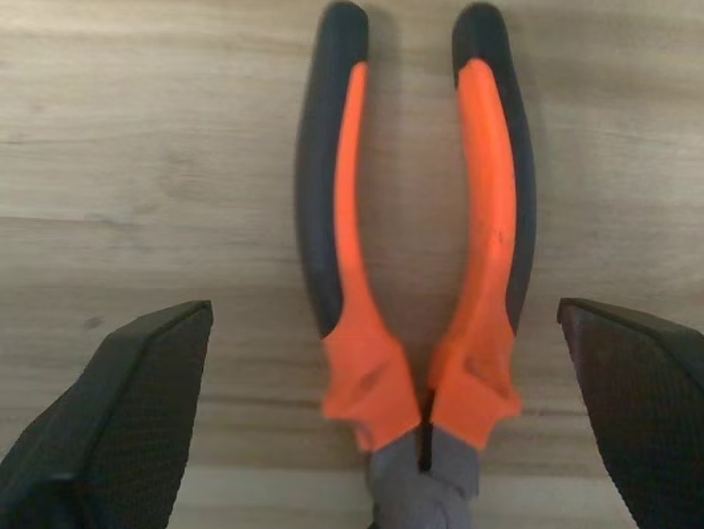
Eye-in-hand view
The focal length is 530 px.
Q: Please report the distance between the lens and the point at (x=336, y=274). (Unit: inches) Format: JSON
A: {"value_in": 4.3}
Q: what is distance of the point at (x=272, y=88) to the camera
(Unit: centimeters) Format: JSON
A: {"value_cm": 12.7}
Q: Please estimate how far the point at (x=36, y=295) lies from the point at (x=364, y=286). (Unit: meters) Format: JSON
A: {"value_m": 0.078}
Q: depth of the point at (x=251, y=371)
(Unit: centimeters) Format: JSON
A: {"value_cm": 12.2}
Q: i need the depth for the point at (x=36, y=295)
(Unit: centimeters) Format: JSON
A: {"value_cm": 12.0}
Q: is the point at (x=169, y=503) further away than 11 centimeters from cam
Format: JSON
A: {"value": false}
